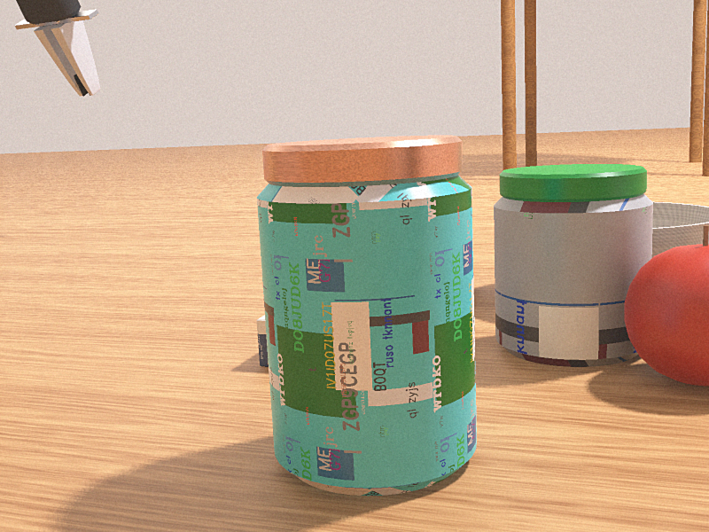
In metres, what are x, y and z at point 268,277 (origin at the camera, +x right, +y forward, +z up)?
(-0.033, 0.303, -0.005)

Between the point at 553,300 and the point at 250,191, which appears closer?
the point at 553,300

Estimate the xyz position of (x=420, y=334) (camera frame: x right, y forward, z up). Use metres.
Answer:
(0.024, 0.286, -0.025)

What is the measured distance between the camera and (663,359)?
38.6 cm

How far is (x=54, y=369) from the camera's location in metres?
0.480

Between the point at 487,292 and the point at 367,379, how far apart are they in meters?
0.360

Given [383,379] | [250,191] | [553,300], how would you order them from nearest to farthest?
1. [383,379]
2. [553,300]
3. [250,191]

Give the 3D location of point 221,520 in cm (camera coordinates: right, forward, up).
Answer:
(-4.8, 28.7, -9.2)

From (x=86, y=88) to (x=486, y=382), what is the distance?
81.5 centimetres

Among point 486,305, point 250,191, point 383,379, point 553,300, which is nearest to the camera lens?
point 383,379

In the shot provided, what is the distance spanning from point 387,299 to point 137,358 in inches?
10.33

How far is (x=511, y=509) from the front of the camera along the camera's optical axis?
0.285 m

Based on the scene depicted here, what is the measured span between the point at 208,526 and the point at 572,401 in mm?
191

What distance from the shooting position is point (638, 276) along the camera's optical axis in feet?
1.322

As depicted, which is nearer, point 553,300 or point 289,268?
point 289,268

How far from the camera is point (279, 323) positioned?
11.79 inches

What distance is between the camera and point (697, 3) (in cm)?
180.2

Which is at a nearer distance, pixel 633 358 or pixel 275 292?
pixel 275 292

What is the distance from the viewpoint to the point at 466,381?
12.09 inches

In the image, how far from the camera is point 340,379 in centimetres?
28.7

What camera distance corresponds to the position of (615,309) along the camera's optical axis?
16.81 inches

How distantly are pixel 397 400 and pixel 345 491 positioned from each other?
0.140 ft

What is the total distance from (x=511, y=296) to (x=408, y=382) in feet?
0.578
